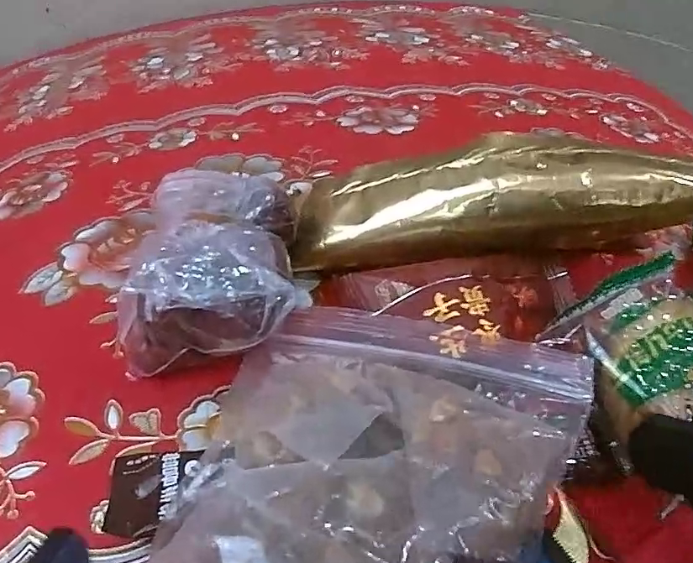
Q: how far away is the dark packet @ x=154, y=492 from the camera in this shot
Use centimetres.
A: 11.5
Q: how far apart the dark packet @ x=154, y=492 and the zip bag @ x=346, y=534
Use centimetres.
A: 5.9
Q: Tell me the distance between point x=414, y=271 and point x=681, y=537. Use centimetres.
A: 11.5
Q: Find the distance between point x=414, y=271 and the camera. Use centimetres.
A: 15.3
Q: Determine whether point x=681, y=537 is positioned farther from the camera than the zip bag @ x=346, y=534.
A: yes
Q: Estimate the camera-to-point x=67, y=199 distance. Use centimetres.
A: 22.7
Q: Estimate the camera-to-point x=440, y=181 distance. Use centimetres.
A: 16.1
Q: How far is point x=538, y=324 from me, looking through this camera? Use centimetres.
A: 15.0
